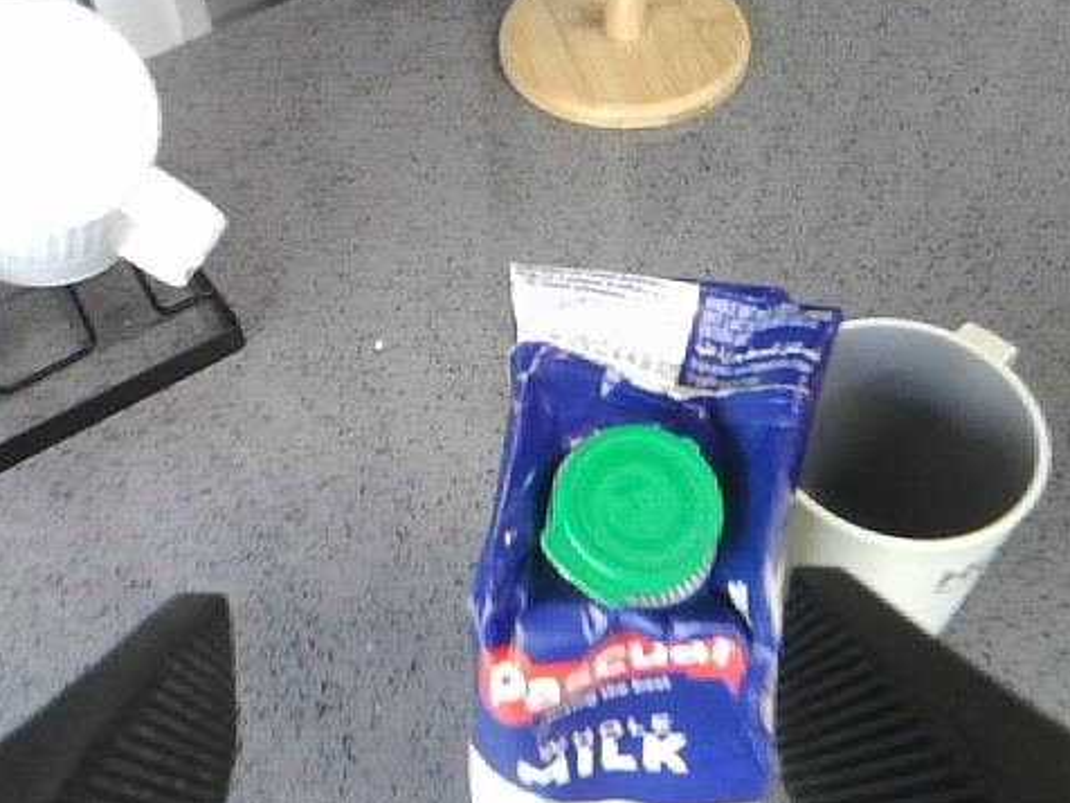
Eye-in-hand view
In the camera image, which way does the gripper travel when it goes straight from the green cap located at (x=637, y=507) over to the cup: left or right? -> Left
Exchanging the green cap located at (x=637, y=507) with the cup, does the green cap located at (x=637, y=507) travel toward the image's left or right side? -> Left
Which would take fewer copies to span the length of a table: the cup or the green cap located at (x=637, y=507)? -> The cup
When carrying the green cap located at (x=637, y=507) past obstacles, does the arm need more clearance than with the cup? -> No
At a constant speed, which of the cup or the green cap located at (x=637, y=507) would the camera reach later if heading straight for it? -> The cup
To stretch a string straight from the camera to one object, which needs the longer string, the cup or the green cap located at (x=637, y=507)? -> The cup
